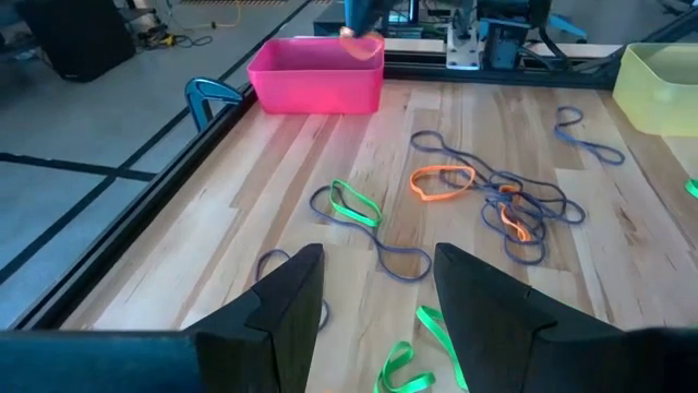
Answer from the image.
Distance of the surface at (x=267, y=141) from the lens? Looks like 45.8 centimetres.
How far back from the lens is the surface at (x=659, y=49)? That's 46.2 centimetres.
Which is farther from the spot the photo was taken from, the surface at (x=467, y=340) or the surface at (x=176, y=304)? The surface at (x=176, y=304) sits farther back.
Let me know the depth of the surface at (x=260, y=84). The depth is 47.4 centimetres.
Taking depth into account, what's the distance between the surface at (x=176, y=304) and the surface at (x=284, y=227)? Looks like 11.3 centimetres.
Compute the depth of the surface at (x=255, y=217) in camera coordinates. Somewhere near 35.7 centimetres.
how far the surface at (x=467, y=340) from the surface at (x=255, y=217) Just about 30.0 centimetres.
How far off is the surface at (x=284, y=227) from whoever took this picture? Close to 34.4 centimetres.
